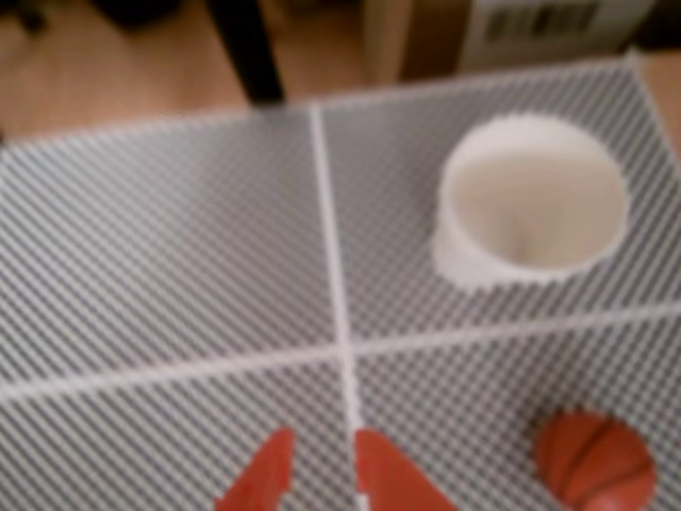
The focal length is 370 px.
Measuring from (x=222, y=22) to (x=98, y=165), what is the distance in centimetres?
14.7

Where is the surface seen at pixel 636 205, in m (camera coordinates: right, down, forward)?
(0.222, -0.041, 0.274)

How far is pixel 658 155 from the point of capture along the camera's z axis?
28.4 centimetres

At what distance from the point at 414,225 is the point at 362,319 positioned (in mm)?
80

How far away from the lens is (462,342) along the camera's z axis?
0.255 metres

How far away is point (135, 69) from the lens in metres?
0.764

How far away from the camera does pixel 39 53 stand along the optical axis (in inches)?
30.75

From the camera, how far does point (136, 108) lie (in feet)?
2.442

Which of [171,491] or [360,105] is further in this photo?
[360,105]

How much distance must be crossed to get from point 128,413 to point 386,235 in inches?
8.55

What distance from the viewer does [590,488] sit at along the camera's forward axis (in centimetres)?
19.3

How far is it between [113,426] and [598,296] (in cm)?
34.6

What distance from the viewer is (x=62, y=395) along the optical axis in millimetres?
254

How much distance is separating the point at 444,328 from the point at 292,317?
0.107 metres

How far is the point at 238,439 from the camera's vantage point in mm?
247

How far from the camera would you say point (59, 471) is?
0.799 ft

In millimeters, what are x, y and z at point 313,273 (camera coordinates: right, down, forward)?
(-18, 9, 269)

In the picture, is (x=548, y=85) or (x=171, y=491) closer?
(x=171, y=491)

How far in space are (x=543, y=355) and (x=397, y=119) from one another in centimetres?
20.4

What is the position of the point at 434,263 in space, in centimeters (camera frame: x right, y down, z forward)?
(6.9, 0.2, 26.4)
